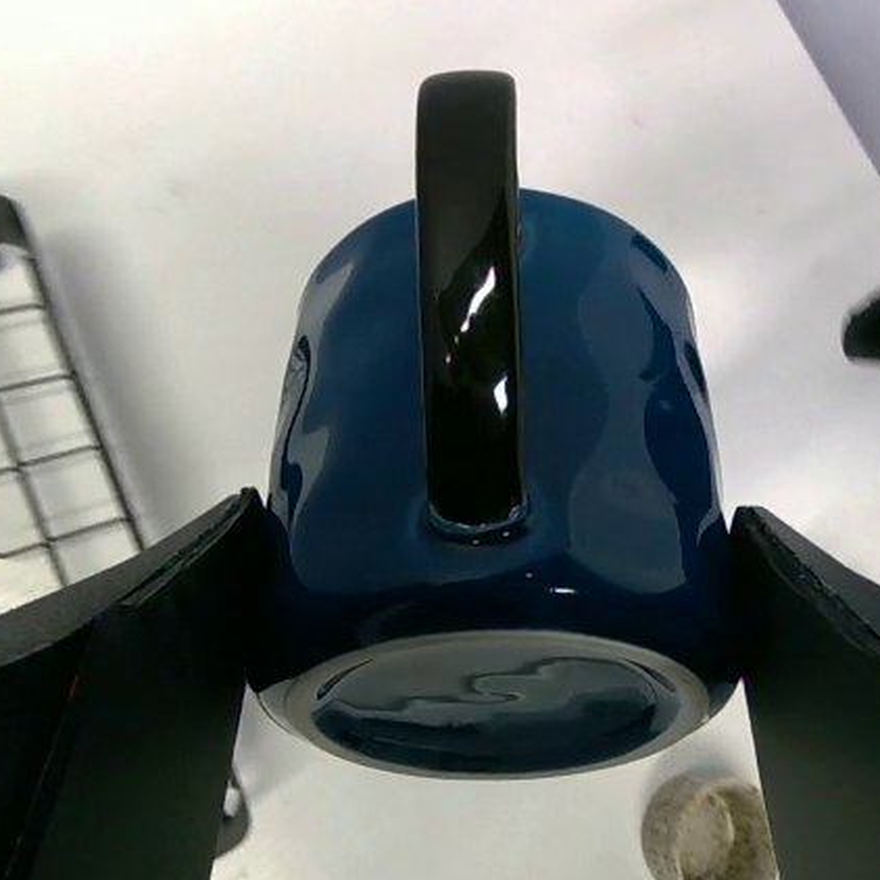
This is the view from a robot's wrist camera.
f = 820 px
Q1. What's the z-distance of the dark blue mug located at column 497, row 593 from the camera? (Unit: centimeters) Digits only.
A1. 11

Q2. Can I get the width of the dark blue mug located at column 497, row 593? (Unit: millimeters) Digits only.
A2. 72

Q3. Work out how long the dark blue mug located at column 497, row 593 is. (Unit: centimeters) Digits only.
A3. 11

